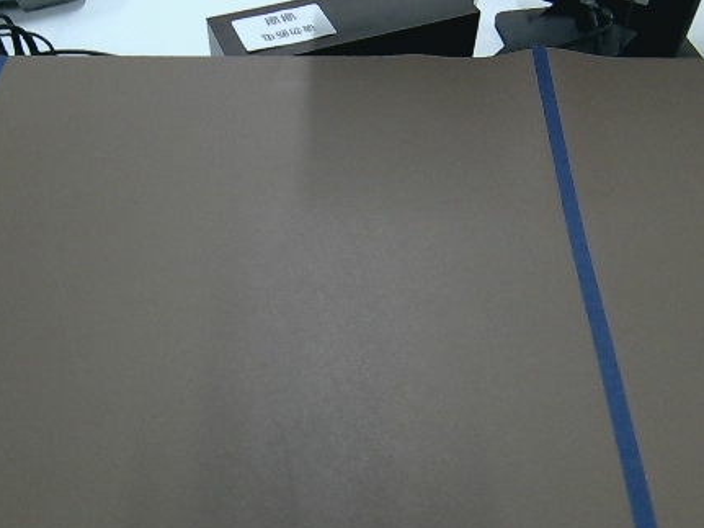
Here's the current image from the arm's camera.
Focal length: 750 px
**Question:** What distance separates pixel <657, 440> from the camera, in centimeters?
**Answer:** 37.2 centimeters from the camera.

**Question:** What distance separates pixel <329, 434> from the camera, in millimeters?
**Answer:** The depth is 365 millimeters.

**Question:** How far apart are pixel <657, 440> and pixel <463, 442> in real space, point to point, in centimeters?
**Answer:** Best guess: 9.4 centimeters.

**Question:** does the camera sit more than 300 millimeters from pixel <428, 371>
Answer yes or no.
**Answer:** yes

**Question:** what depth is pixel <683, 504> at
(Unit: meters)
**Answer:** That's 0.352 meters.

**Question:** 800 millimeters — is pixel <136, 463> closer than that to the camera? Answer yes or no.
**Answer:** yes

